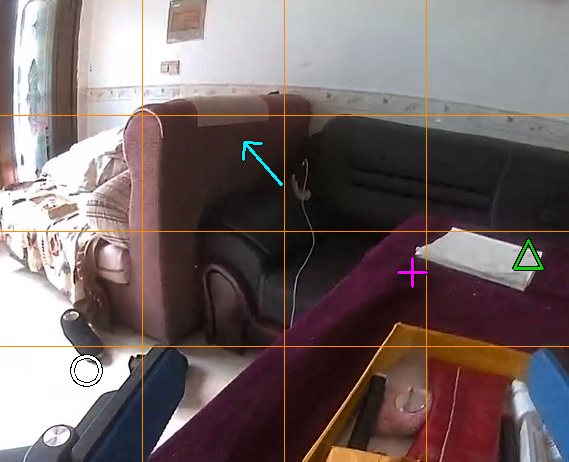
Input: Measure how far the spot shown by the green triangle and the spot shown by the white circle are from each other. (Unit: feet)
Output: 4.9 ft.
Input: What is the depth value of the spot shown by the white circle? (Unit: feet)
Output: 4.4 ft.
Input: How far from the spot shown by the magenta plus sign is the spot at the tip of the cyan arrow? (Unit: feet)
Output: 3.6 ft.
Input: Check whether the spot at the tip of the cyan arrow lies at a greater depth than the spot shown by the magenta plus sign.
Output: Yes.
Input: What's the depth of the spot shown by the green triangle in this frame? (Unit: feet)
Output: 2.1 ft.
